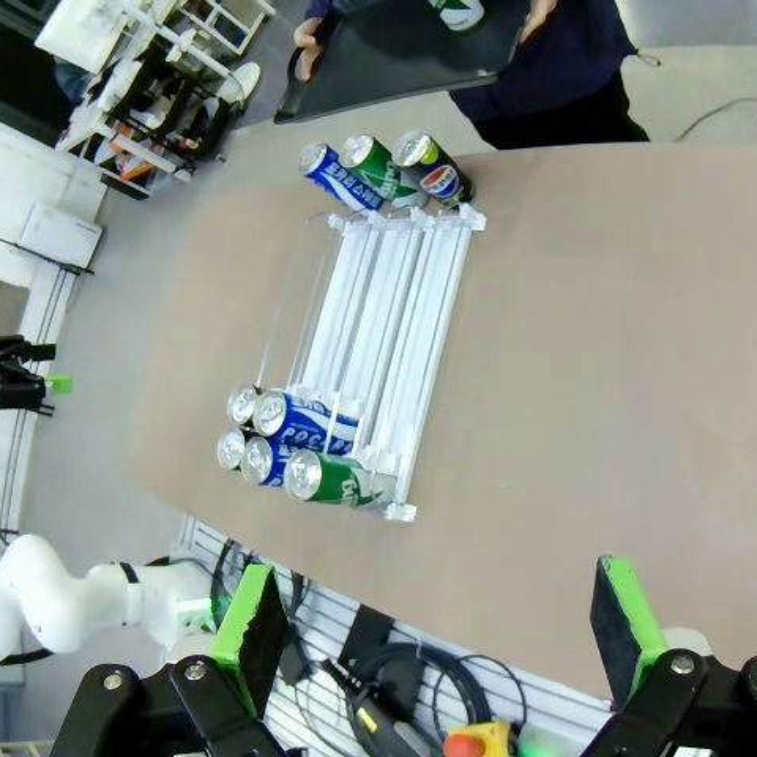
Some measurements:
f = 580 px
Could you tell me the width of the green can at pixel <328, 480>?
Approx. 4.7 centimeters

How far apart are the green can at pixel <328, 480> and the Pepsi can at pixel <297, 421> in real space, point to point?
Approx. 8.8 centimeters

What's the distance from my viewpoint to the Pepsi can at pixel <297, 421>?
Approx. 60.8 centimeters

